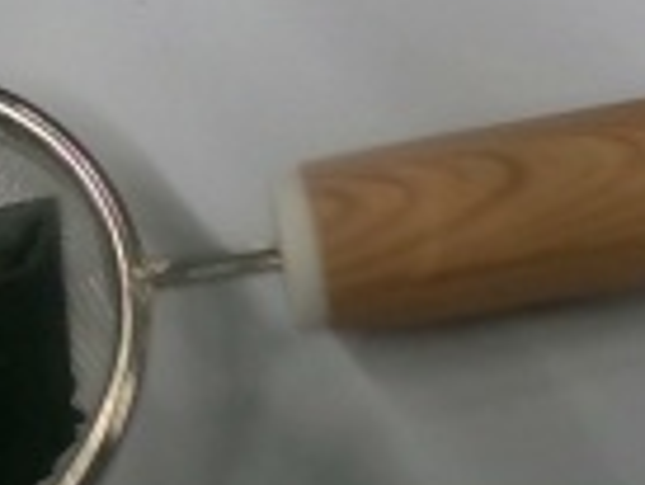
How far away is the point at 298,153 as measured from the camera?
15.6 centimetres

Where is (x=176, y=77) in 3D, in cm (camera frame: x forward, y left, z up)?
(16.5, 2.3, 2.7)

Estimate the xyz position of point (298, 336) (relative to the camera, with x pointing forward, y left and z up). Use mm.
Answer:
(144, 3, -13)

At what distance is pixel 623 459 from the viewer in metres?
0.131

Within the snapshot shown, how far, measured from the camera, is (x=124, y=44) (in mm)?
169

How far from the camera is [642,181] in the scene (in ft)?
0.400

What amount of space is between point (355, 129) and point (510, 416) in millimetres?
50

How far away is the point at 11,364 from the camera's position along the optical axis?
0.084 meters

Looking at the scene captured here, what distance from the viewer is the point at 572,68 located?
15.7 centimetres

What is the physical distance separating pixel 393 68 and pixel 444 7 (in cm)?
1.4

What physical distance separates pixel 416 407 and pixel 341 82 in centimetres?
5.4

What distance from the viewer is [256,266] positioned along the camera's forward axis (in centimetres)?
14.4

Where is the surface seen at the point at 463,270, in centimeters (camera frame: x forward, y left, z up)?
(12.0, -1.7, -0.3)

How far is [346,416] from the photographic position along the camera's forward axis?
0.453ft

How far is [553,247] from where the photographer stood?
0.396 ft
